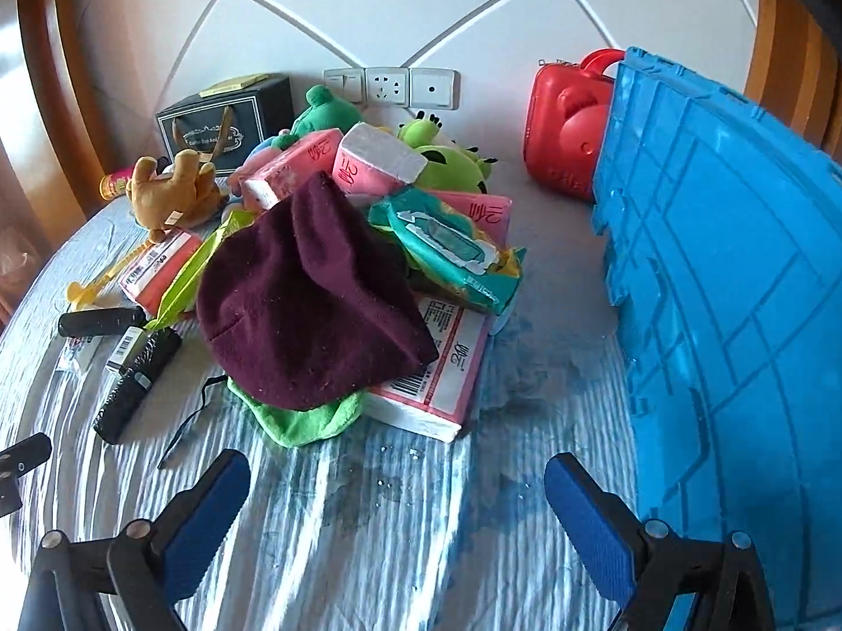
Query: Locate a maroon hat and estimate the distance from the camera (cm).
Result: (308, 307), 28.6 cm
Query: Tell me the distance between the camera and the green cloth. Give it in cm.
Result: 30.2 cm
